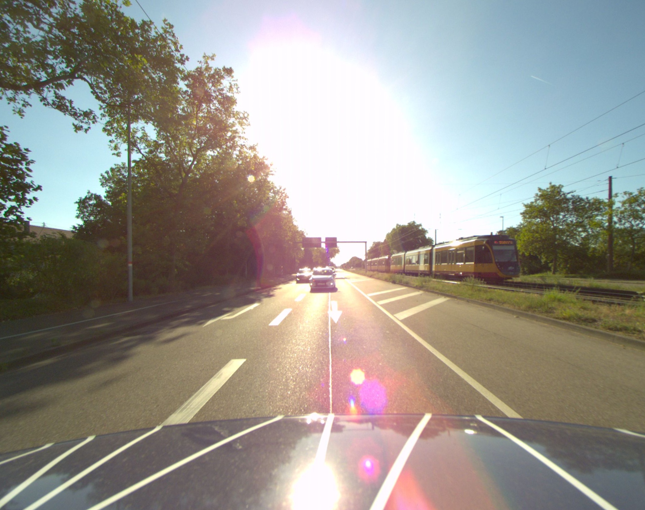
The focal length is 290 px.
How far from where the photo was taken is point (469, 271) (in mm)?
22683

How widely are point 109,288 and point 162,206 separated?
18.9ft

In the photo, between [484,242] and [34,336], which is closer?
[34,336]

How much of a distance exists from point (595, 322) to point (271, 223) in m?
30.2

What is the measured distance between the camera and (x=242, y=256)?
28.8m

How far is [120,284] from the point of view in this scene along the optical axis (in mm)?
13972

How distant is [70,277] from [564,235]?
4985 cm

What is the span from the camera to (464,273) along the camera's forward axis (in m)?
23.6

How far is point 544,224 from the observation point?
38.4m

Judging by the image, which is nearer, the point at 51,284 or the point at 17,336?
the point at 17,336

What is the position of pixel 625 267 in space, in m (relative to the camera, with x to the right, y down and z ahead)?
(38.12, 1.62, 34.73)

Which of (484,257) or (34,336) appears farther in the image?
(484,257)

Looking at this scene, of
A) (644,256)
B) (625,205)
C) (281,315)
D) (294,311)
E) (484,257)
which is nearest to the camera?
(281,315)

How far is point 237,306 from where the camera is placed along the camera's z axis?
1287 cm

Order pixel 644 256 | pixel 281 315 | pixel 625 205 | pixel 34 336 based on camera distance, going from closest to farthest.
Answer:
pixel 34 336
pixel 281 315
pixel 625 205
pixel 644 256

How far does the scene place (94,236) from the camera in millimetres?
35120

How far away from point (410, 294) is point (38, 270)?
16111mm

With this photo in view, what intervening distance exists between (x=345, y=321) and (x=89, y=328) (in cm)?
703

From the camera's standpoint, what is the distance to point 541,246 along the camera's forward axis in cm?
4215

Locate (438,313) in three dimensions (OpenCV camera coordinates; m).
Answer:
(3.85, 1.96, 9.27)

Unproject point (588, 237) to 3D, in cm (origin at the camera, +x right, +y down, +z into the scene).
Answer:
(3664, -235, 3838)

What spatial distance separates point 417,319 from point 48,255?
44.6 ft

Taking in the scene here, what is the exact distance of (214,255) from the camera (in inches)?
1139
